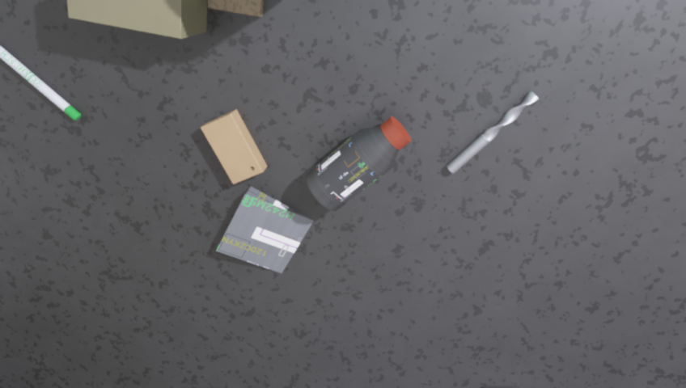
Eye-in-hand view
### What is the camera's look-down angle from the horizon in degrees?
about 64°

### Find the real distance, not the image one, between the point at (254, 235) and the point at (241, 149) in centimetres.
about 10 cm

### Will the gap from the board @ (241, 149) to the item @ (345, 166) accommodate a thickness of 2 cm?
yes

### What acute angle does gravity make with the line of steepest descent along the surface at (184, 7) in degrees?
about 1°

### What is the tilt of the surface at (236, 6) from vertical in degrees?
about 90°

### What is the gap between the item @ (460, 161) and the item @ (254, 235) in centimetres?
about 16 cm

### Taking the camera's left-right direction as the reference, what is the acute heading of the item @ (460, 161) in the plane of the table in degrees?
about 48°

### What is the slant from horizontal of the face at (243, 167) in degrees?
about 0°

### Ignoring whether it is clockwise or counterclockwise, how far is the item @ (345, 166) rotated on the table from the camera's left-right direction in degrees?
about 42°

